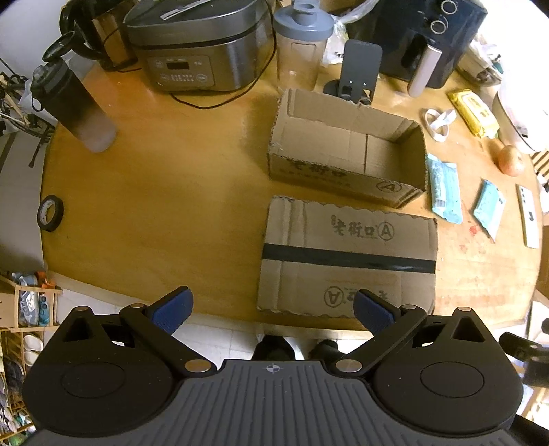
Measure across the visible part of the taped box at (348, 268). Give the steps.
Actual size ≈ 12.4 cm
Opposite edges: (344, 317), (355, 208)
Size in pixels = sqrt((355 - 344)^2 + (317 - 208)^2) = 110 px
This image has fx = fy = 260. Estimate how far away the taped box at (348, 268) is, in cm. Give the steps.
Depth = focal length * actual size / size in pixels = 260 * 12.4 / 110 = 29.3 cm
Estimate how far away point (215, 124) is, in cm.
40.8
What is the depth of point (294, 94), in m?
0.35
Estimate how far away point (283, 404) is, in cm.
4.7
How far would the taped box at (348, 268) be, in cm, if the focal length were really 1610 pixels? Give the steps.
Depth = focal length * actual size / size in pixels = 1610 * 12.4 / 110 = 181.5 cm
